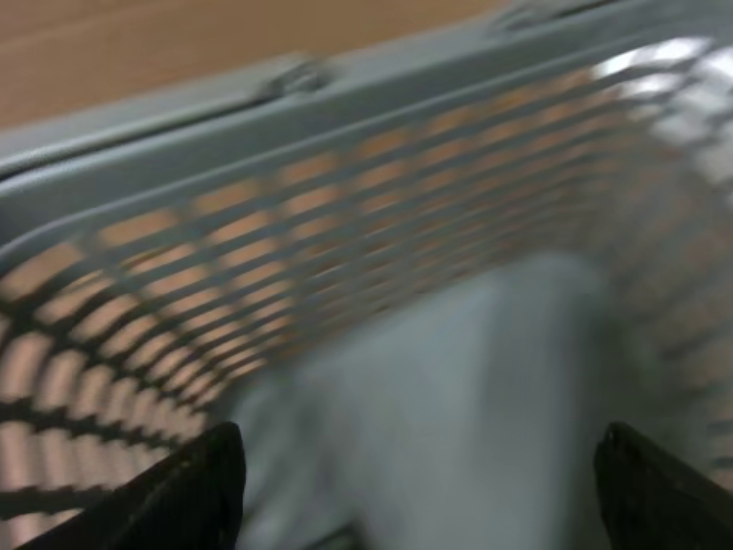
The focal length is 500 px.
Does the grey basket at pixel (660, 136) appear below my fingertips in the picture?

no

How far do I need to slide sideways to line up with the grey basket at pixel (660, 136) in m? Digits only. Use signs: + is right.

0.160

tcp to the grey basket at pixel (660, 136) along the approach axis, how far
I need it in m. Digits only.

0.262

